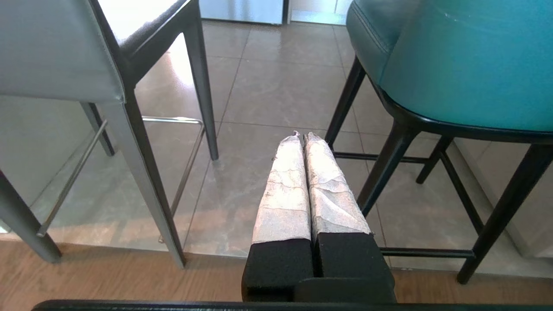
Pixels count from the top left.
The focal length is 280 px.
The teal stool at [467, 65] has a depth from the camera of 32.2cm.
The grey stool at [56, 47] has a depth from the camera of 34.0cm.
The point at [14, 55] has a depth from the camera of 35.0cm.
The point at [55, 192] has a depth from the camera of 91.6cm.
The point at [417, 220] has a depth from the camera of 92.8cm.
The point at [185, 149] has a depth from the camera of 109.6cm.
